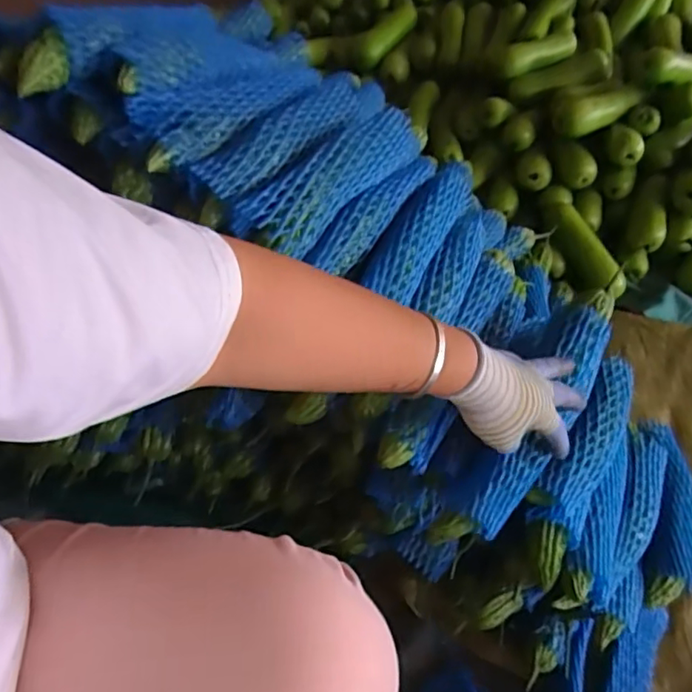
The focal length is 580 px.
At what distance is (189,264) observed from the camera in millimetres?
270

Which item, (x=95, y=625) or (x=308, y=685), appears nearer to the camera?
(x=308, y=685)

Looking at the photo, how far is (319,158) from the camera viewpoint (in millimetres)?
504

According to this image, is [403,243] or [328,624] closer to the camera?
[328,624]

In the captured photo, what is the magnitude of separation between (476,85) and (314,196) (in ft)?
3.015

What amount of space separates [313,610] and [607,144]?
40.91 inches

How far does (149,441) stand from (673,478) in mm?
647

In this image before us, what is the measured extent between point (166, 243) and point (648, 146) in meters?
1.113

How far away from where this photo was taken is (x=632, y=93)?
106.4 cm

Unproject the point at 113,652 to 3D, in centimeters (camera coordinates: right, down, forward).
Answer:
(-12.3, 16.2, 30.9)

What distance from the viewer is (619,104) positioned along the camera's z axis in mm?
1067

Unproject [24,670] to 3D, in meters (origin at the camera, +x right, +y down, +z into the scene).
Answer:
(-0.175, 0.177, 0.319)

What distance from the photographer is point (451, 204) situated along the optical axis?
1.906ft

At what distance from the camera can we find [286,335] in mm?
340

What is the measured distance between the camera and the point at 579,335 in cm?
55.0

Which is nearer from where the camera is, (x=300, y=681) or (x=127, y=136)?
(x=300, y=681)

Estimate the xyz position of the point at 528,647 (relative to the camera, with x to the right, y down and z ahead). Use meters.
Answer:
(0.207, 0.343, 0.659)

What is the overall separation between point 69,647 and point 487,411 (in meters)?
0.302

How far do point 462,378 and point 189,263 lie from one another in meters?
0.213

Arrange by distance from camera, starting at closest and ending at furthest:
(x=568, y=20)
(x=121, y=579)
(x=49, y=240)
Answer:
1. (x=49, y=240)
2. (x=121, y=579)
3. (x=568, y=20)

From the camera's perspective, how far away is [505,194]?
1109mm

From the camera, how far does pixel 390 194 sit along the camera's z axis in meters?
0.548

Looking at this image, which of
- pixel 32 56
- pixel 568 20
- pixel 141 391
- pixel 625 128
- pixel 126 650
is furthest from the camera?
pixel 568 20
